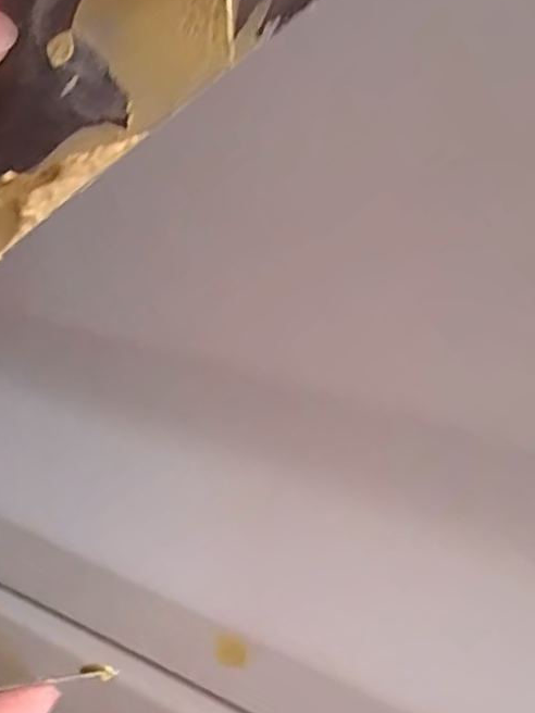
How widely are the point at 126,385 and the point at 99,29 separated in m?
0.147

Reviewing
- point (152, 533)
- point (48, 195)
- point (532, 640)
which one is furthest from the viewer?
point (152, 533)

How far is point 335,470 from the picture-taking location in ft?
0.798

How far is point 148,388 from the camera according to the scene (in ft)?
0.913

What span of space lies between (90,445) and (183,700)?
103mm

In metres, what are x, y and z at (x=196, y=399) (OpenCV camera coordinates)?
(-0.027, 0.016, 0.264)

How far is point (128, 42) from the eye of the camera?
164mm

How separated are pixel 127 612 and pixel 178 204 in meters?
0.162

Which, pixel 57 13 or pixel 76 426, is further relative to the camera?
pixel 76 426

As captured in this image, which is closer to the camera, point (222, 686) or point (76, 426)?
point (222, 686)

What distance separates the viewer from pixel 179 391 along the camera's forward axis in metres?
0.269

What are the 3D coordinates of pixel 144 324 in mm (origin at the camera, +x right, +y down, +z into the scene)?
(-50, -13, 286)

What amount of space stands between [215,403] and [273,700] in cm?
10.4

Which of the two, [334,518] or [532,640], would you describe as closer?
[532,640]

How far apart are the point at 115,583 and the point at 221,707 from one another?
6.0 centimetres

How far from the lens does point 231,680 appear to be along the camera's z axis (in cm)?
25.5

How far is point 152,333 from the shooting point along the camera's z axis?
283 millimetres

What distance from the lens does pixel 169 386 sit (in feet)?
0.894

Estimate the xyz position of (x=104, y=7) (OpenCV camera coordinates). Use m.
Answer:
(-0.038, -0.082, 0.168)

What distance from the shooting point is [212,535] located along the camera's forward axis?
25.5 centimetres

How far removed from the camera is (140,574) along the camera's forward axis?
269mm

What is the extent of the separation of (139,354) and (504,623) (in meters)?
0.159

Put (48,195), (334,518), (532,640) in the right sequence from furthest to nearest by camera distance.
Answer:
1. (334,518)
2. (532,640)
3. (48,195)
